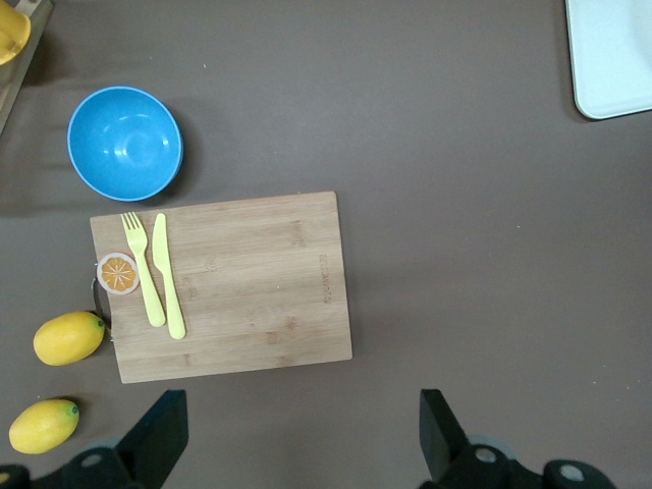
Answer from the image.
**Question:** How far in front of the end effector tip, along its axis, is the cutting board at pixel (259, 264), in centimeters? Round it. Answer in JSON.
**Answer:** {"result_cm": 37}

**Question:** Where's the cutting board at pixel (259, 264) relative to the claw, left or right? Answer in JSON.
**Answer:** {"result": "left"}

